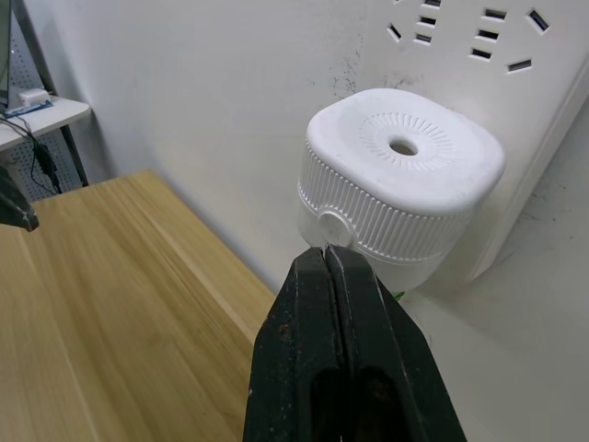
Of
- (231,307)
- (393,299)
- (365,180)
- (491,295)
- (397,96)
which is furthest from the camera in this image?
(231,307)

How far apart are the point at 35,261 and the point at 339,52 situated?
0.40m

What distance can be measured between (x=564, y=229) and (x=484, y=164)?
6.4 cm

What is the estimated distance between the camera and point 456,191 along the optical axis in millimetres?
99

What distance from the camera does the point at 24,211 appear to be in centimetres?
13.5

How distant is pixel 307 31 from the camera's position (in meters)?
0.21

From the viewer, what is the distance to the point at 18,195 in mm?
136

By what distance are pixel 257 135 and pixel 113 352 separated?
0.23 m

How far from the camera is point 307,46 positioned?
219mm

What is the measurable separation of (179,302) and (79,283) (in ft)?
0.38

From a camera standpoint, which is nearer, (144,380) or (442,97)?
(442,97)

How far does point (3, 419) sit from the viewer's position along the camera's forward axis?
0.27 m

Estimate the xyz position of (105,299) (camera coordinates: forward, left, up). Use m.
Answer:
(0.358, 0.192, -0.079)

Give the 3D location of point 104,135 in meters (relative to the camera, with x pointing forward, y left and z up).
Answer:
(0.827, 0.446, 0.198)

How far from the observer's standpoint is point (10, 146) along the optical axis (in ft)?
2.55

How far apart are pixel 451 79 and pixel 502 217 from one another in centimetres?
5.6

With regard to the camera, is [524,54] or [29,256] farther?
[29,256]

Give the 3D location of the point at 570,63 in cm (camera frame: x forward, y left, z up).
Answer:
(10.5, -8.2, 4.7)

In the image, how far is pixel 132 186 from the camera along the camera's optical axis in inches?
20.81

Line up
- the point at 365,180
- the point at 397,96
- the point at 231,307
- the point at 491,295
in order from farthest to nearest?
the point at 231,307 → the point at 491,295 → the point at 397,96 → the point at 365,180

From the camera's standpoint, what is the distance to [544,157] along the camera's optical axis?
4.75 inches

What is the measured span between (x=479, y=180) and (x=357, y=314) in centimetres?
6.3

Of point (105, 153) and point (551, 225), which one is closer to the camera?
point (551, 225)
